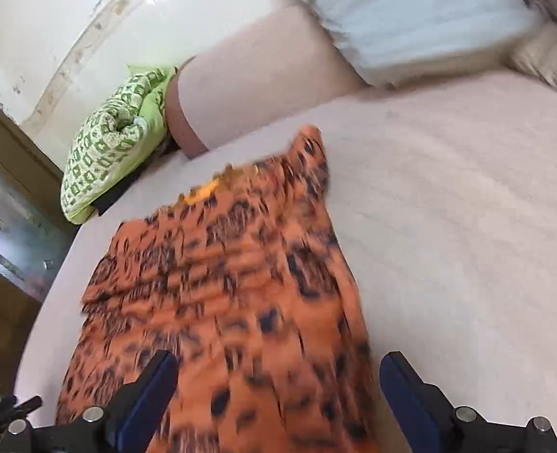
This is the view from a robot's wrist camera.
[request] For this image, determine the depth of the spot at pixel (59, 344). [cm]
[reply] approx. 45.8 centimetres
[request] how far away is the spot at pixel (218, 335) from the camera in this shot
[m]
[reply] approx. 0.253 metres
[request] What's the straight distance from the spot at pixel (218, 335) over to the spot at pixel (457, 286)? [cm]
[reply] approx. 20.8 centimetres
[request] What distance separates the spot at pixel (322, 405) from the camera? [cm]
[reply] approx. 17.0 centimetres
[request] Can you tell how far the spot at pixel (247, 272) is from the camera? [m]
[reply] approx. 0.290 metres
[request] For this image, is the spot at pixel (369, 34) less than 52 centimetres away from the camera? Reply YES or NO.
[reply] YES
